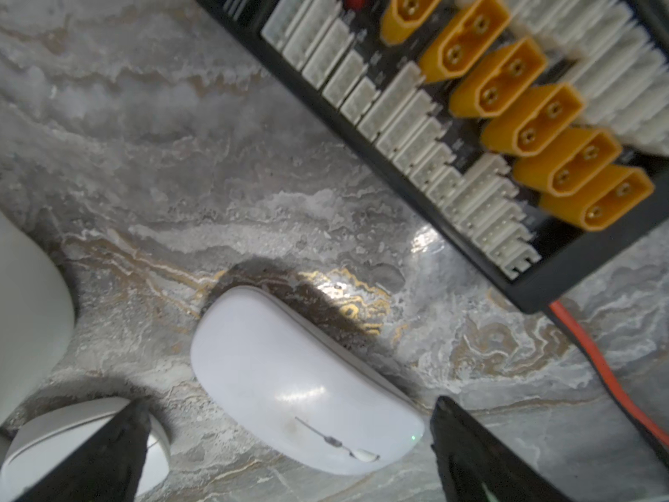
- how much distance between gripper fingers and the mouse located at column 285, row 380
Measure in cm.
- ~2.0 cm
